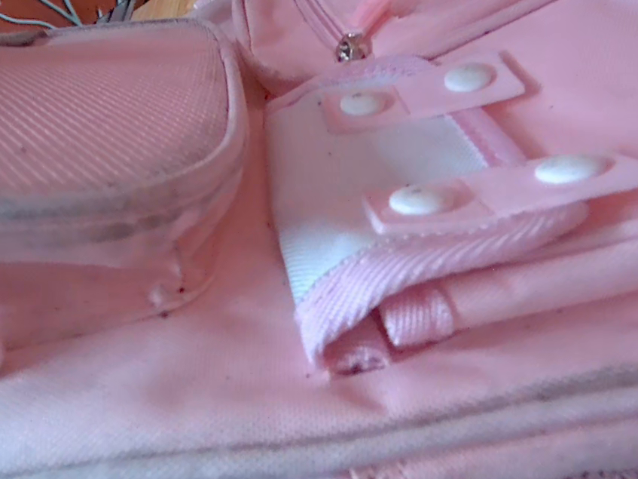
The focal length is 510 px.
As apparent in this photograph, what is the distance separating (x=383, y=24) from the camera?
23.0cm

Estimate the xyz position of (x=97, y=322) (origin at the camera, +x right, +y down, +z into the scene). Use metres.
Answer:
(-0.045, 0.016, 0.102)

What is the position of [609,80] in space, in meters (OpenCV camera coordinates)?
(0.082, -0.041, 0.146)

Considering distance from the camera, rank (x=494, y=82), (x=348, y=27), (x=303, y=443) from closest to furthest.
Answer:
(x=303, y=443), (x=494, y=82), (x=348, y=27)

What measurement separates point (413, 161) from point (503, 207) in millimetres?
40

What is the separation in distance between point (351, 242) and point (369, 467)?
0.04 metres

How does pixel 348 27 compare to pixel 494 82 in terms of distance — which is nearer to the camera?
pixel 494 82

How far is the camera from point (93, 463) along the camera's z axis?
0.08 m

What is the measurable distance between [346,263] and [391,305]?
0.037ft

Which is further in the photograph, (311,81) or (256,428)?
(311,81)

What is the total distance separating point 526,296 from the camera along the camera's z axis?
3.70 inches

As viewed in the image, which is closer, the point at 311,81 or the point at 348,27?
the point at 311,81

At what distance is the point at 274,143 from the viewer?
0.529 feet

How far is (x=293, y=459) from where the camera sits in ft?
0.27

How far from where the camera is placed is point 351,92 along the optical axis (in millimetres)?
173

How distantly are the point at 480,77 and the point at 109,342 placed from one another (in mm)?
129

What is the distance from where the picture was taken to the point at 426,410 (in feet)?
0.28

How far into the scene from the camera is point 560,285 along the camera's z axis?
0.09m

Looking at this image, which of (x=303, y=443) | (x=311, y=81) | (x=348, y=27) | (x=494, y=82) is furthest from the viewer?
(x=348, y=27)

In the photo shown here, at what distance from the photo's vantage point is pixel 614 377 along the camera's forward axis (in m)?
0.09

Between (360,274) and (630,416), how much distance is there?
53mm

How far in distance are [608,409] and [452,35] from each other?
149 millimetres

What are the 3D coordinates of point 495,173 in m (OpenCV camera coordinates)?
(0.037, -0.013, 0.107)
